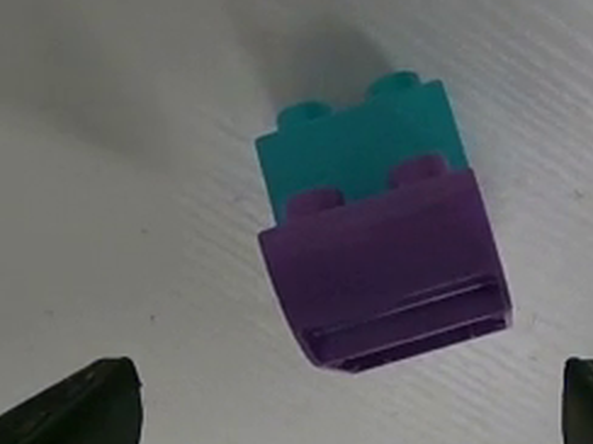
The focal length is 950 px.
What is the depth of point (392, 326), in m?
0.149
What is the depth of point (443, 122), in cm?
16.1
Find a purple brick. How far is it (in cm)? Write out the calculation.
Position in the image: (392, 275)
Opposite edges: (281, 297), (490, 233)
Apparent size = √((490 − 281)² + (297 − 233)²) = 219 px
True size ≈ 3.3 cm
Distance = focal length × true size / apparent size = 950 × 3.3 / 219 = 14.3 cm
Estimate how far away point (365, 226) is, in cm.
14.1
